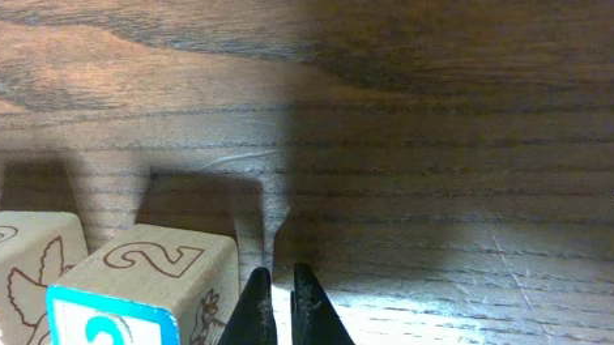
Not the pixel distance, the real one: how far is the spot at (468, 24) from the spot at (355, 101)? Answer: 25 millimeters
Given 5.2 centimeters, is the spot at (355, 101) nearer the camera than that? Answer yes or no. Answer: no
